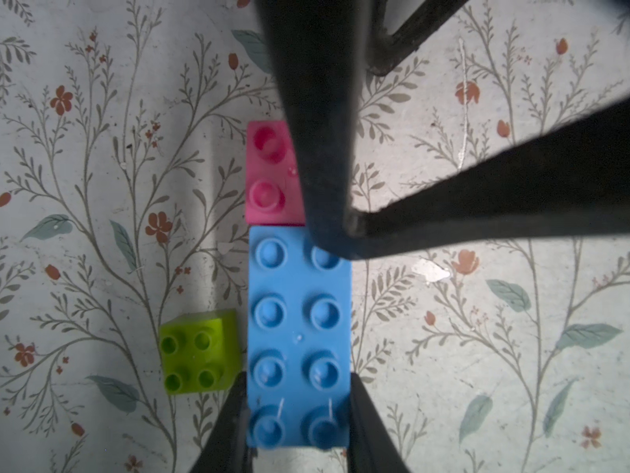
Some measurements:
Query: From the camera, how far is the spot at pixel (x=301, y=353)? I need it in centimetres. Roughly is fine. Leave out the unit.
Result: 8
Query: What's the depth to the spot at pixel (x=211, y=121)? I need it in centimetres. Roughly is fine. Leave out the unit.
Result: 15
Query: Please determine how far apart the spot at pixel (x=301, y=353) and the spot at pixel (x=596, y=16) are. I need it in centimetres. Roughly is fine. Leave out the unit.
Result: 21
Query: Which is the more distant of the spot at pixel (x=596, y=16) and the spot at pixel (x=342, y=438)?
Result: spot at pixel (x=596, y=16)
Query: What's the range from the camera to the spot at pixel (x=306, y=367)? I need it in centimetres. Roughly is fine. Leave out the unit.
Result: 8
